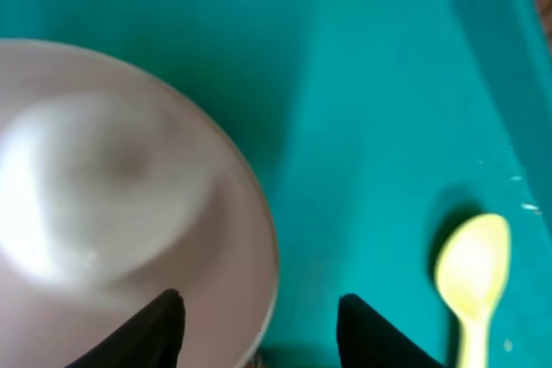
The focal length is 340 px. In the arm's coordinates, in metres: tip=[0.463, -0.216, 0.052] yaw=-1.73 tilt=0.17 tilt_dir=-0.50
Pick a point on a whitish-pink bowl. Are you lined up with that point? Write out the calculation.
Whitish-pink bowl: pixel (86, 192)
Spot straight below the gripper: (254, 233)
Gap right in the picture ~ -0.065 m
Gap up in the picture ~ 0.021 m
Picture right, in the arm's axes = (cos(yaw), sin(yaw)) = (cos(-1.73), sin(-1.73)) = (-0.159, -0.987)
Picture up, in the arm's axes = (-sin(yaw), cos(yaw)) = (0.987, -0.159)
Move = gap right * picture right + gap up * picture up = -0.065 * (-0.159, -0.987) + 0.021 * (0.987, -0.159) = (0.031, 0.061) m
New position = tip + move = (0.463, -0.216) + (0.031, 0.061) = (0.494, -0.155) m
Distance to move = sqrt(0.031**2 + 0.061**2) = 0.068 m
Lined up (within 0.02 m)? 0.068 >= 0.02, so no
